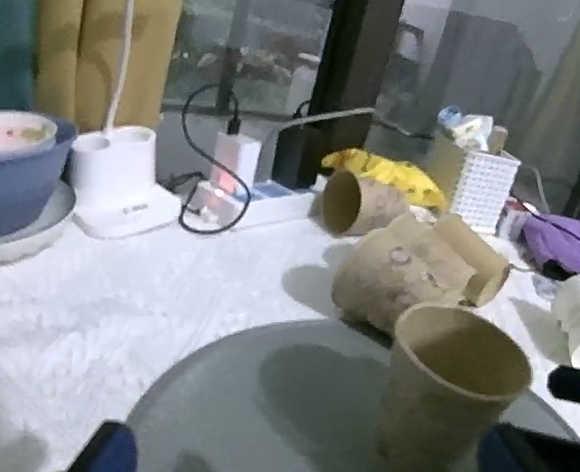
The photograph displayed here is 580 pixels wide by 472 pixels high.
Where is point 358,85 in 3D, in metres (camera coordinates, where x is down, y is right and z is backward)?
(-0.210, 0.093, -0.615)

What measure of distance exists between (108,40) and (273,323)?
303 mm

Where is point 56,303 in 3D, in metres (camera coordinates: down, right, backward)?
(0.043, -0.167, -0.298)

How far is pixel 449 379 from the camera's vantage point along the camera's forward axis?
239mm

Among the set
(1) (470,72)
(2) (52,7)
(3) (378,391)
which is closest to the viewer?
(3) (378,391)

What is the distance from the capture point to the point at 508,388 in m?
0.201

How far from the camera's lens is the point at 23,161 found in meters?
0.303

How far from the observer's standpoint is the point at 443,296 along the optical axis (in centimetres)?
30.9

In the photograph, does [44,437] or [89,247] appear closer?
[44,437]

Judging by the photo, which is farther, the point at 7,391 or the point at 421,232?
the point at 421,232

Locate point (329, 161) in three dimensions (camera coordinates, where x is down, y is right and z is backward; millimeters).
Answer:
(-99, 51, -600)

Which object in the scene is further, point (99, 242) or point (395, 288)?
point (99, 242)

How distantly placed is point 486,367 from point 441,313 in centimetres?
3.8

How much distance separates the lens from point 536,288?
0.493 meters

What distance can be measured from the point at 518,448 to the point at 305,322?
257mm

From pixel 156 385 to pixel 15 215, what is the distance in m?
0.199

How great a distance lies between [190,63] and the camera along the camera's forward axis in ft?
1.879

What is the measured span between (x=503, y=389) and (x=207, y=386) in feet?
0.548

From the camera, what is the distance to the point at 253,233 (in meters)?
0.469

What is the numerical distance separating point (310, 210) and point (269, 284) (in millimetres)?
171

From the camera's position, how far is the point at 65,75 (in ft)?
1.286

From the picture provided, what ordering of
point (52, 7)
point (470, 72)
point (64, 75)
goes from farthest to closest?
point (470, 72) → point (64, 75) → point (52, 7)

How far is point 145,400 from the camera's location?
0.781 ft
